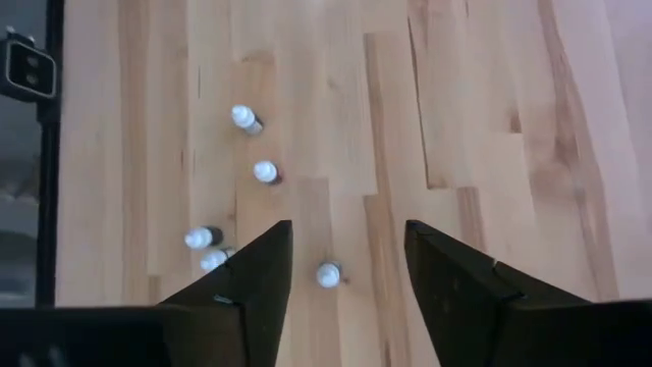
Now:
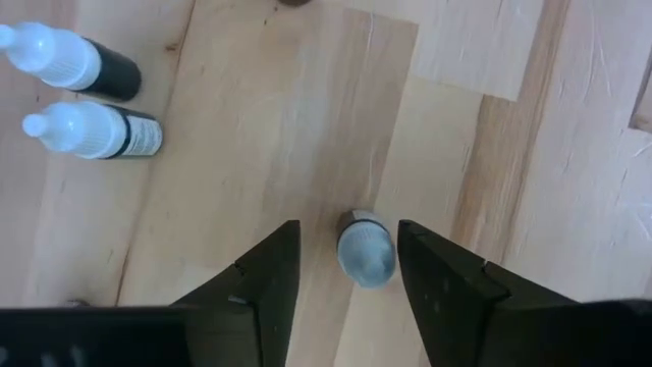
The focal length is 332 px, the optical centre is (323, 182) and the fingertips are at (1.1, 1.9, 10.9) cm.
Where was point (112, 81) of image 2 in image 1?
[214, 239]
